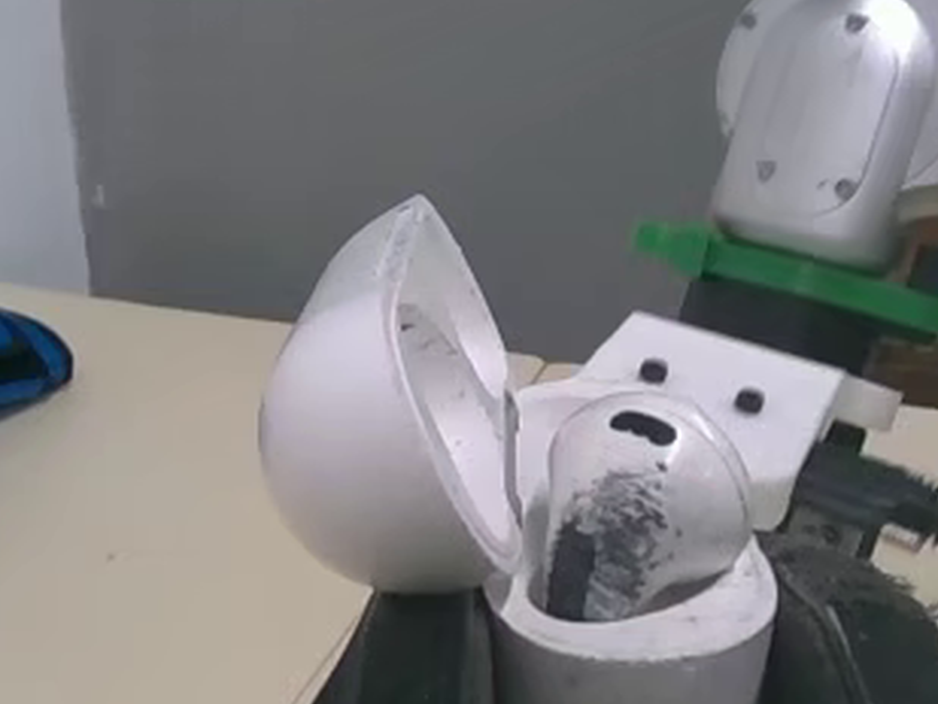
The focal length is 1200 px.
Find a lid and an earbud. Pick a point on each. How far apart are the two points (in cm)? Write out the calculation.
Lid: pixel (390, 408), depth: about 7.3 cm
Earbud: pixel (648, 477), depth: about 8.6 cm
Offset across the image: about 1.8 cm
Depth offset = 8.6 - 7.3 = 1.3 cm
Distance = sqrt(offset across the image^2 + depth offset^2) = sqrt(1.8^2 + 1.3^2) = 2.2 cm
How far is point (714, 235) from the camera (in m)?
0.267
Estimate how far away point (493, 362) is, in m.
0.093
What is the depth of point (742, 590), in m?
0.080
